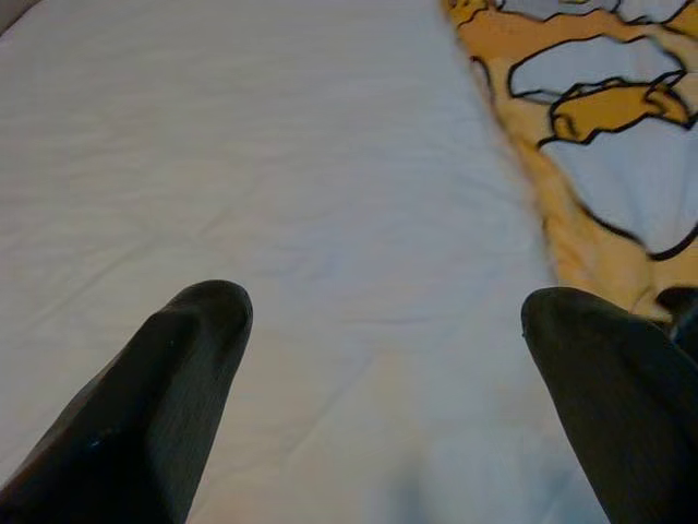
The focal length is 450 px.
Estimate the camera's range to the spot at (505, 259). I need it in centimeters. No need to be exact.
30 cm
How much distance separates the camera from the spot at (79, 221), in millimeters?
401 mm
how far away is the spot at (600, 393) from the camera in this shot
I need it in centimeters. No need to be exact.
7 cm
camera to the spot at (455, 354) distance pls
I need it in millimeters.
265 mm
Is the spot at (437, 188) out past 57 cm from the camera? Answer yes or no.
no
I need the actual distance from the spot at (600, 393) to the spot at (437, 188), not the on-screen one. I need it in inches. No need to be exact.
12 in
